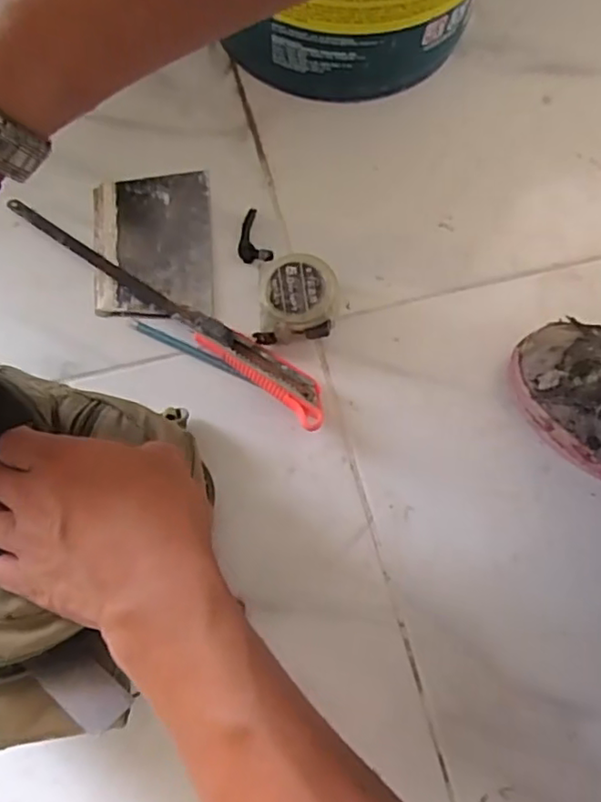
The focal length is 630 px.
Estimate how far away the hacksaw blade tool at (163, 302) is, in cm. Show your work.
Edge pixels: (9, 207), (316, 393)
Actual size across the view: about 29.0 cm
Apparent size = sqrt((316 - 9)^2 + (393 - 207)^2) = 359 px
Distance = focal length * actual size / apparent size = 630 * 29.0 / 359 = 50.9 cm
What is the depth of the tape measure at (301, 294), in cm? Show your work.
Edge pixels: (290, 253), (290, 340)
Actual size across the view: about 6.9 cm
Apparent size = 340 - 253 = 87 px
Distance = focal length * actual size / apparent size = 630 * 6.9 / 87 = 50.0 cm
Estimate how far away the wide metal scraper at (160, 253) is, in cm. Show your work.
Edge pixels: (153, 176), (153, 317)
Actual size across the view: about 11.9 cm
Apparent size = 317 - 176 = 141 px
Distance = focal length * actual size / apparent size = 630 * 11.9 / 141 = 53.2 cm
